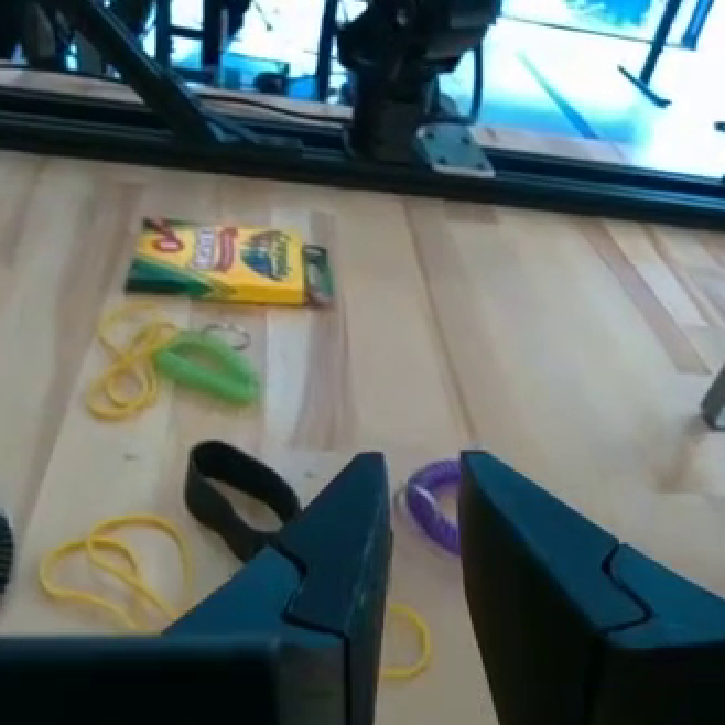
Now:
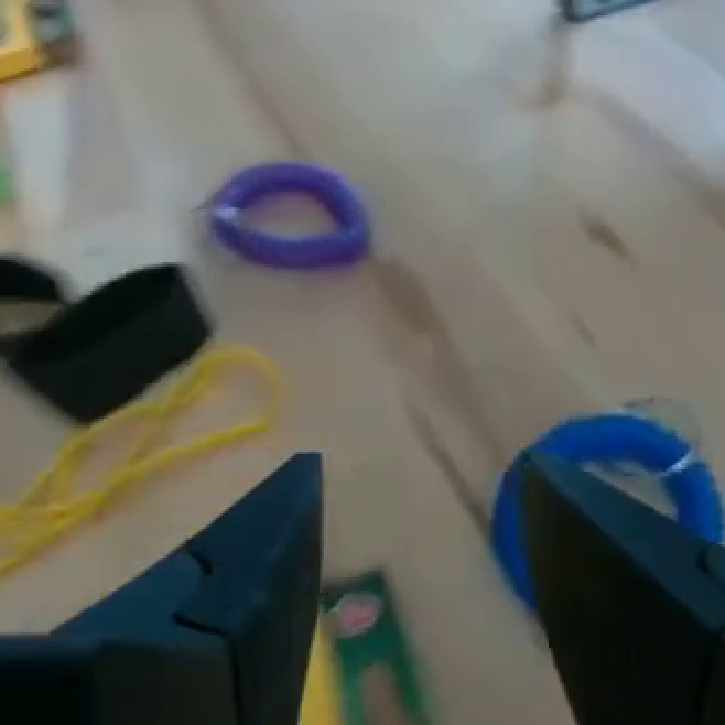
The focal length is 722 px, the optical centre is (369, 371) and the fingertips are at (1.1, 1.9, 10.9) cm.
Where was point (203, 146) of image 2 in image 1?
[406, 414]
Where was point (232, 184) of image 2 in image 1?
[429, 465]
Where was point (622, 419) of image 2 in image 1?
out of view
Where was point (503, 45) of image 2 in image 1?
[652, 425]
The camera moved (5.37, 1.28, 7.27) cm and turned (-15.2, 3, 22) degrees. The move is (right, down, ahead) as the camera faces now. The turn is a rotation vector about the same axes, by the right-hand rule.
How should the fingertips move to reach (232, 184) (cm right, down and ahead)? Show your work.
Match in image 1: (429, 465)
Lens distortion: small
Without the rotation = (429, 465) rotated by (15.2, -3, -22) degrees = (386, 255)
Shift in x = 386 − 232 = 154 px
Pixels from centre = 386 − 369 = 17 px
Depth = (focal length × move right − pixels from centre × move ahead) / shift = (722 × 5.37 − 17 × 7.27) / 154 = (3877.14 − 123.59) / 154 = 3753.55 / 154 = 24.4 cm
Right of the camera = (x − centre x) × depth / focal length = (232 − 369) × 24.4 / 722 = -4.6 cm
Down from the camera = (y − centre y) × depth / focal length = (184 − 371) × 24.4 / 722 = -6.3 cm
Offset = (right, down, depth) − fingertips = (-4.6, -6.3, 24.4) − (1.1, 1.9, 10.9) = (-5.7, -8.2, 13.5) cm
If I closed now, would that point be between the fingertips? no
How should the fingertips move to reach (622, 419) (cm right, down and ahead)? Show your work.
Match in image 1: out of view, so can't triangulate
Depth ≈ 18.1 cm
Right of the camera = (x − centre x) × depth / focal length = (622 − 369) × 18.1 / 722 = 6.3 cm
Down from the camera = (y − centre y) × depth / focal length = (419 − 371) × 18.1 / 722 = 1.2 cm
Offset = (right, down, depth) − fingertips = (6.3, 1.2, 18.1) − (1.1, 1.9, 10.9) = (5.2, -0.7, 7.2) cm
If I closed now, would that point be between the fingertips? no
